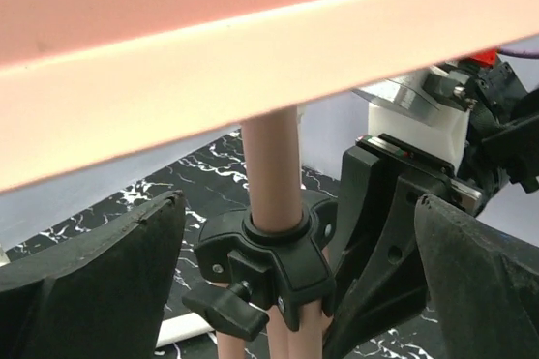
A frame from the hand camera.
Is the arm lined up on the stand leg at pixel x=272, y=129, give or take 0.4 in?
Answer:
no
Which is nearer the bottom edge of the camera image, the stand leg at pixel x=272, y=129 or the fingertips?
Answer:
the fingertips
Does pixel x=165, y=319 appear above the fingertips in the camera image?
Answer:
no
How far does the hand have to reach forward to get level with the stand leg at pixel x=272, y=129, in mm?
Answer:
17
